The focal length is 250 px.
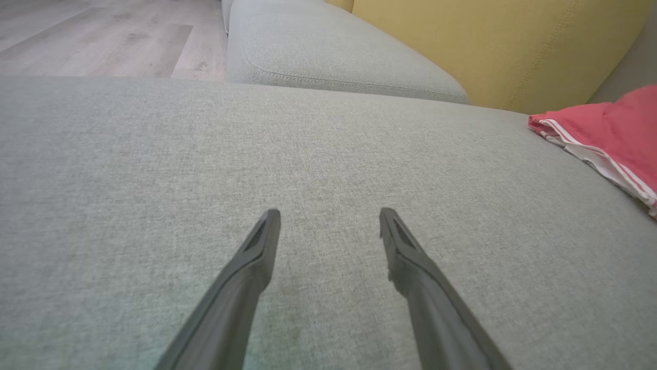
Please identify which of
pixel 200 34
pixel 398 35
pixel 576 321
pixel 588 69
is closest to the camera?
pixel 576 321

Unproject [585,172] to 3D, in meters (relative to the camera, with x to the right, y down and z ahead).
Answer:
(0.286, -0.026, 0.267)

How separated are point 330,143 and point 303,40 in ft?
1.438

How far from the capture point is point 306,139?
19.1cm

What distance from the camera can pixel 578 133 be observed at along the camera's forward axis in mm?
300

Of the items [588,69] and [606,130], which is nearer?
[606,130]

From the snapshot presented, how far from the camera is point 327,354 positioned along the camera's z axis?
0.092 metres

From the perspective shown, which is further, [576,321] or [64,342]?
[576,321]

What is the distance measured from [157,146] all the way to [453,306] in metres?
0.174

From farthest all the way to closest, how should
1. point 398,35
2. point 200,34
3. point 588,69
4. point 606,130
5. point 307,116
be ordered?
1. point 200,34
2. point 398,35
3. point 588,69
4. point 606,130
5. point 307,116

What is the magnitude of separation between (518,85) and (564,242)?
0.576 m

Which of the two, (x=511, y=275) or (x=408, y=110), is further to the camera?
(x=408, y=110)

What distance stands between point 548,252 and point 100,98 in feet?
1.108

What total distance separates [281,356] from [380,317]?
4.2cm

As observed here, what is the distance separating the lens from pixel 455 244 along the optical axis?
14.1cm

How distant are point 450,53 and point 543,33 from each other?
0.247 metres

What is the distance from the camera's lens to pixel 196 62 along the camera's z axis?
48.55 inches

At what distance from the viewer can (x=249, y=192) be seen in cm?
13.9

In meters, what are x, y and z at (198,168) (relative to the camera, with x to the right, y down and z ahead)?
(-0.075, -0.016, 0.145)

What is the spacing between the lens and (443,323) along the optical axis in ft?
0.198

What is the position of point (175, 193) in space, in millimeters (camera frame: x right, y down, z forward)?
(-79, -1, 129)

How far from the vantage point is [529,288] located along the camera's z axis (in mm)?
131

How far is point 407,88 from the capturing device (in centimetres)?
52.4
